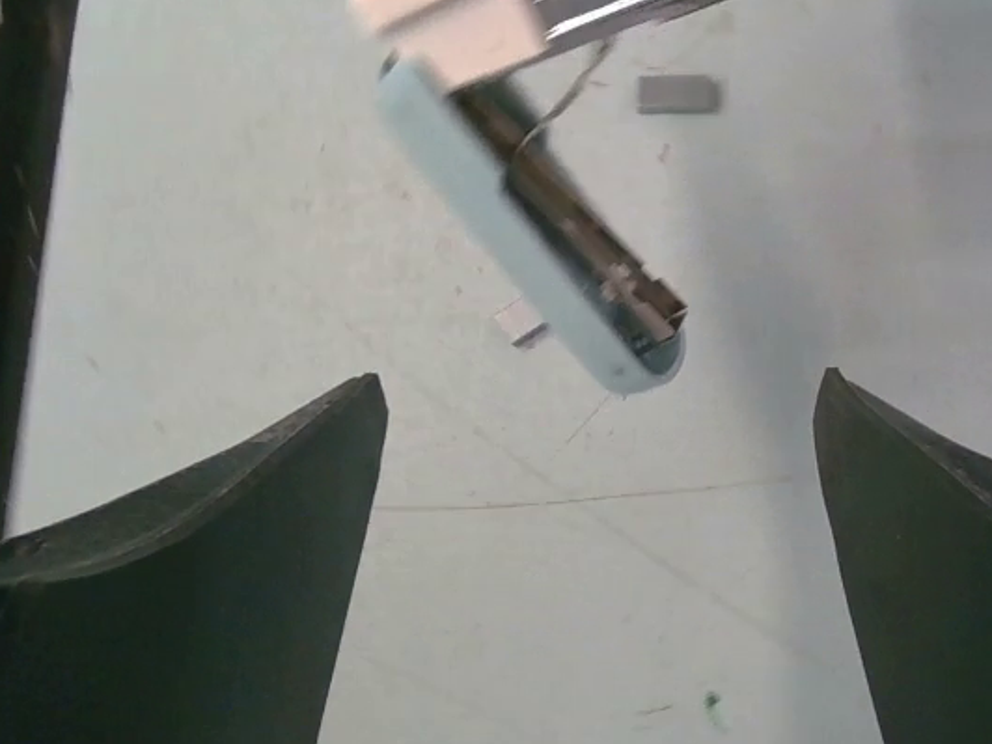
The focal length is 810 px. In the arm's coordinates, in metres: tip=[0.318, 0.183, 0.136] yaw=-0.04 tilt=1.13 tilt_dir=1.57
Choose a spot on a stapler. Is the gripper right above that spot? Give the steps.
Stapler: at (474, 10)
Going straight down, the gripper lands at: (630, 446)
Offset right in the picture ≈ -0.025 m
Offset up in the picture ≈ 0.080 m
Picture right, in the arm's axes = (cos(yaw), sin(yaw)) = (cos(-0.04), sin(-0.04)) = (0.999, -0.040)
Picture up, in the arm's axes = (-sin(yaw), cos(yaw)) = (0.040, 0.999)
Move = offset right × picture right + offset up × picture up = -0.025 × (0.999, -0.040) + 0.080 × (0.040, 0.999) = (-0.022, 0.081) m
Goal = tip + move = (0.318, 0.183) + (-0.022, 0.081) = (0.296, 0.264) m
Length of the move = √((-0.022)² + 0.081²) = 0.084 m
Lined up (within 0.02 m)? 0.084 ≥ 0.02, so no
